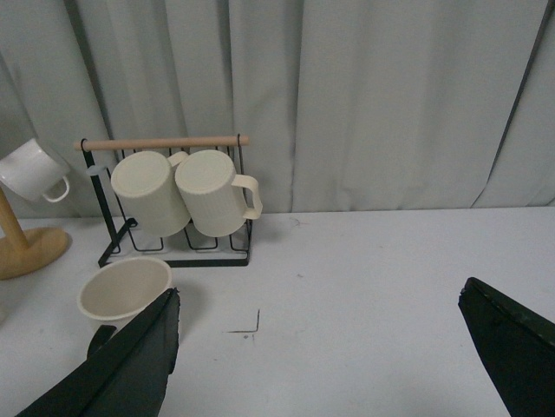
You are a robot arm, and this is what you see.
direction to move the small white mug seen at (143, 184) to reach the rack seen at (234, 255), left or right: right
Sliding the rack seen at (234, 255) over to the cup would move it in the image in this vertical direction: up.
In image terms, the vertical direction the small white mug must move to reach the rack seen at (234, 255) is down.
